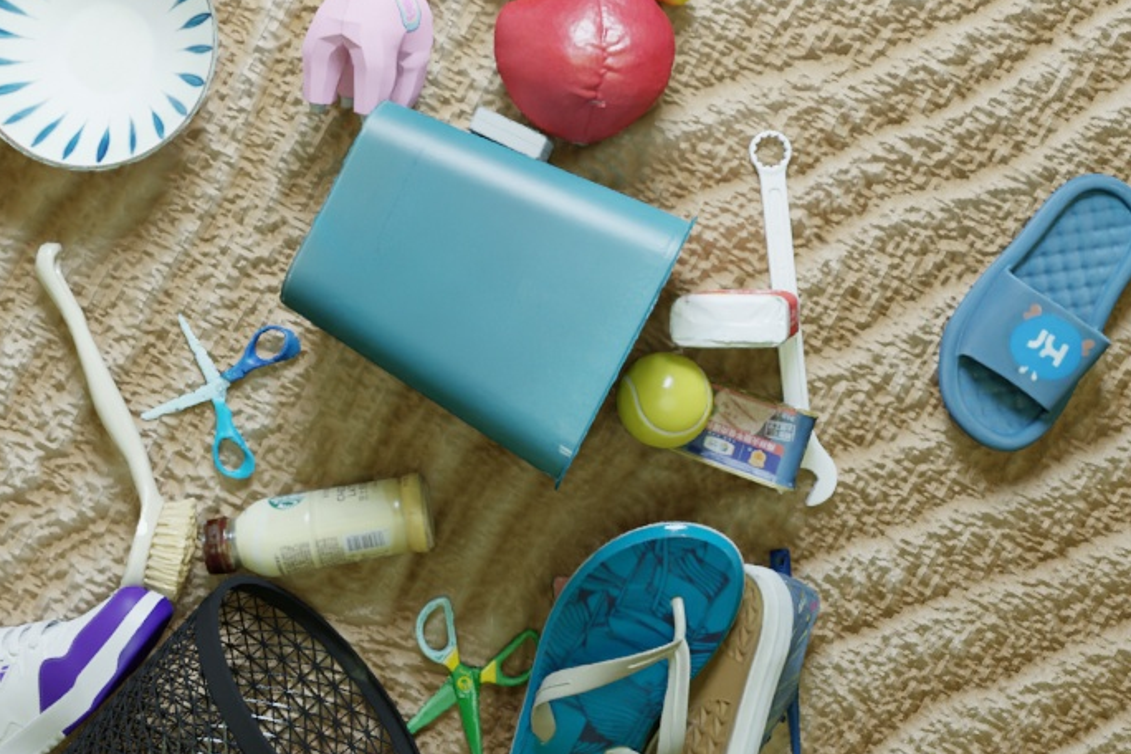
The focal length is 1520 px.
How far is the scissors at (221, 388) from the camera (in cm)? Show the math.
Edge pixels: (282, 325), (222, 476)
Physical span across the view ≈ 11.8 cm
Apparent span = √((282 - 222)² + (476 - 325)²) = 162 px
Distance = focal length × physical span / apparent span = 1520 × 11.8 / 162 = 110.7 cm
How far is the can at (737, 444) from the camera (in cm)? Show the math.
Edge pixels: (681, 446), (794, 486)
Physical span across the view ≈ 8.5 cm
Apparent span = √((794 - 681)² + (486 - 446)²) = 120 px
Distance = focal length × physical span / apparent span = 1520 × 8.5 / 120 = 107.7 cm
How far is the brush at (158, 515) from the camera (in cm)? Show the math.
Edge pixels: (59, 245), (156, 592)
Physical span across the view ≈ 25.8 cm
Apparent span = √((156 - 59)² + (592 - 245)²) = 360 px
Distance = focal length × physical span / apparent span = 1520 × 25.8 / 360 = 108.9 cm
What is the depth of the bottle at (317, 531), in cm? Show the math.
Edge pixels: (202, 549), (430, 512)
Physical span across the view ≈ 16.4 cm
Apparent span = √((430 - 202)² + (549 - 512)²) = 231 px
Distance = focal length × physical span / apparent span = 1520 × 16.4 / 231 = 107.9 cm
